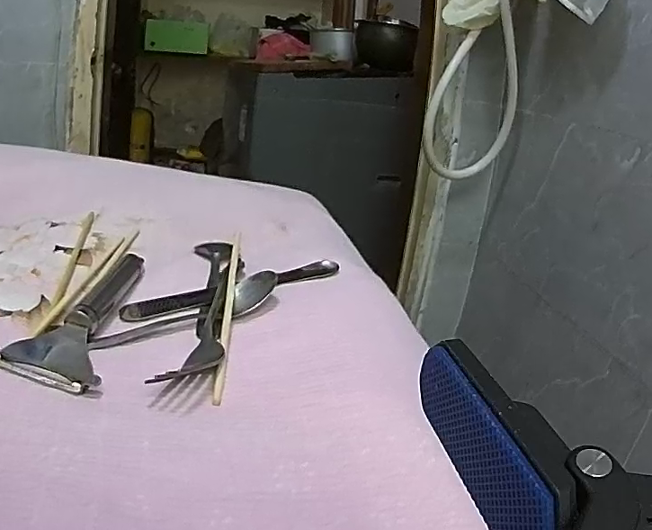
How far from the camera would you say the table at pixel (x=192, y=525) is?
Answer: 18.3 cm
How far from the camera would you say pixel (x=290, y=253) is?
Answer: 46.5 cm
How far from the camera would you say pixel (x=571, y=53) is?
Answer: 83.4 cm
How far from the camera would you say pixel (x=3, y=109) is?
Answer: 88.9 cm
How far from the camera would you say pixel (x=65, y=47) is?
Answer: 88.2 cm
